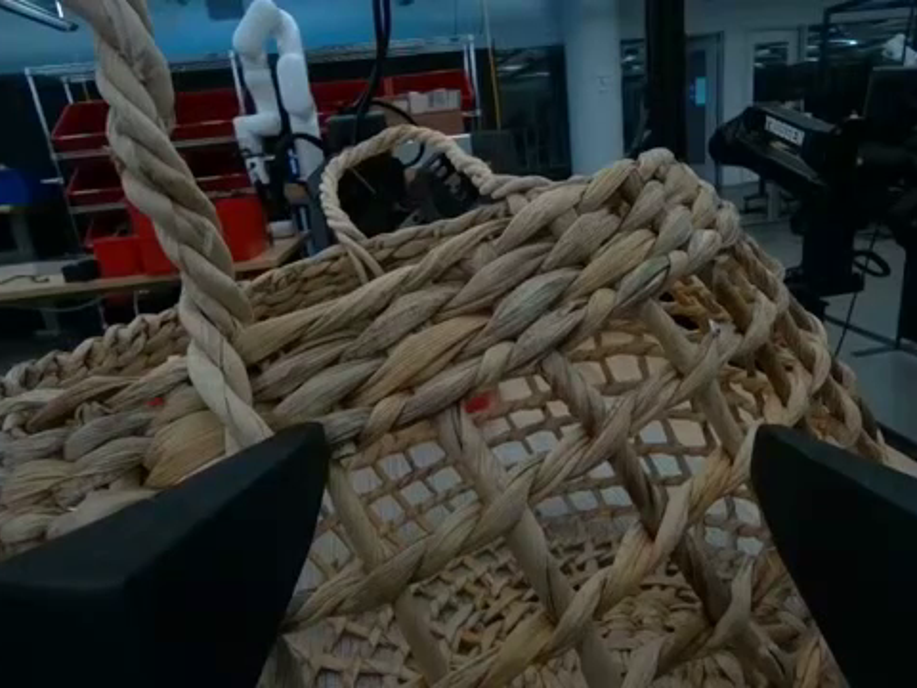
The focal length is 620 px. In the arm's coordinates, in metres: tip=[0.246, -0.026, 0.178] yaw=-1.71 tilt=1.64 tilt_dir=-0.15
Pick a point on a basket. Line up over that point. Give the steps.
Basket: pixel (539, 352)
Spot straight below the gripper: (553, 464)
Error right in the image ≈ 0.000 m
Error up in the image ≈ 0.009 m
Image right, in the arm's axes = (cos(yaw), sin(yaw)) = (cos(-1.71), sin(-1.71)) = (-0.139, -0.990)
Image up, in the arm's axes = (-sin(yaw), cos(yaw)) = (0.990, -0.139)
Move = error right × image right + error up × image up = 0.000 × (-0.139, -0.990) + 0.009 × (0.990, -0.139) = (0.009, -0.001) m
New position = tip + move = (0.246, -0.026) + (0.009, -0.001) = (0.255, -0.027) m
Distance to move = √(0.009² + (-0.001)²) = 0.009 m
Lined up before moving (within 0.02 m)? 0.009 < 0.02, so yes
